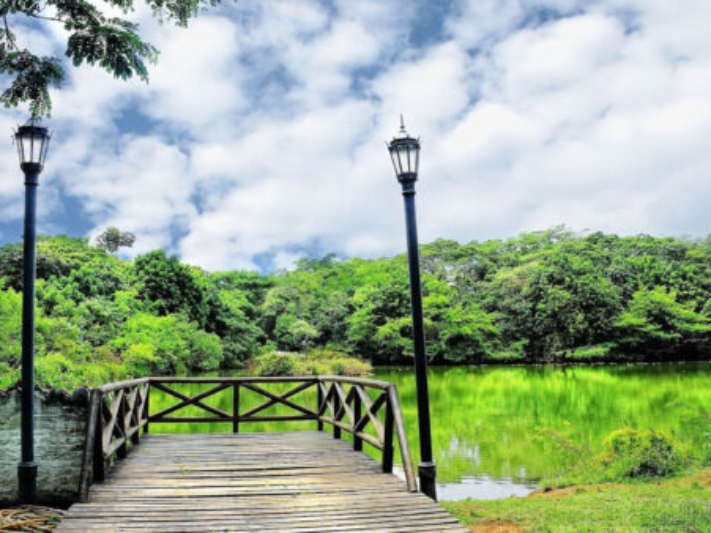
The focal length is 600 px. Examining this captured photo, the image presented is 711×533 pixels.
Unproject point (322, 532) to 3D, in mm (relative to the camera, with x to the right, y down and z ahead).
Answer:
(-224, 1804, 4067)

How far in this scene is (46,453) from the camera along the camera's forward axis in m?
5.57

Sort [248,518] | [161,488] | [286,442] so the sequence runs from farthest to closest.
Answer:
[286,442]
[161,488]
[248,518]

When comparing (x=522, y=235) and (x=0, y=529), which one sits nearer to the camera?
(x=0, y=529)

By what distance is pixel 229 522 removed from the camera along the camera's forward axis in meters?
4.28

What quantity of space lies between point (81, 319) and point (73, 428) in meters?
16.4

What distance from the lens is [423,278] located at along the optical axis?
39.3 meters

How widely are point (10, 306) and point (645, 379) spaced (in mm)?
23117

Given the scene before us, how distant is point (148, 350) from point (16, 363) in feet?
26.3

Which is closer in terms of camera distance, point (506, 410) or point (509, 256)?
point (506, 410)

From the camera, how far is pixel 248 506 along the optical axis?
4.66 m

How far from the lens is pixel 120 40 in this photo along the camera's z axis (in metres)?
4.59

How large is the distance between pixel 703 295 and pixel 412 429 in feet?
94.9

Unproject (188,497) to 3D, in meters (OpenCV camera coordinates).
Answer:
(-1.37, 1.89, 4.90)

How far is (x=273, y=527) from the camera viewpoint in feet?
13.7

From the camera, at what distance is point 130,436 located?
6.74 m

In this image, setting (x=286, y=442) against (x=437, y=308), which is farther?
(x=437, y=308)

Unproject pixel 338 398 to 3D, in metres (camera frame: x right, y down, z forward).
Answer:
(-0.24, 1.83, 8.33)

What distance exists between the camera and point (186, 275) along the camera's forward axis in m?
33.0

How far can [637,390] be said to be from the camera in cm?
2030

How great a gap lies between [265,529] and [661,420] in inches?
486

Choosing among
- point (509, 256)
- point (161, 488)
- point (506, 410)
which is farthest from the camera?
point (509, 256)

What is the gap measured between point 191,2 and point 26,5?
1.22 meters
